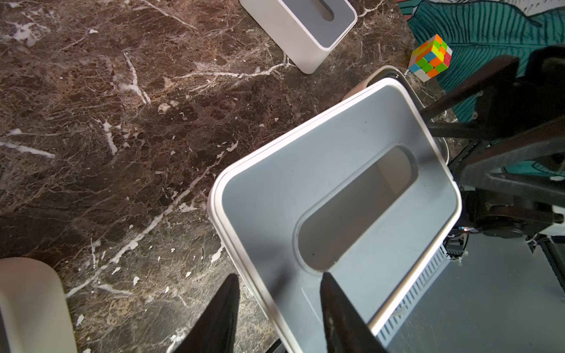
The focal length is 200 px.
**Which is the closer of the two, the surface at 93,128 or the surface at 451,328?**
surface at 93,128

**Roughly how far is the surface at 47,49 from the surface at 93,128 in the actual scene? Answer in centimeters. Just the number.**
10.1

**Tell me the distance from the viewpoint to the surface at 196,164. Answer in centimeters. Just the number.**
26.8

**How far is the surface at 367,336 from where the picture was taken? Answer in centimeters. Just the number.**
6.0

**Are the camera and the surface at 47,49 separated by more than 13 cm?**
Yes.

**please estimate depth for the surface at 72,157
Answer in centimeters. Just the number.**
22.3

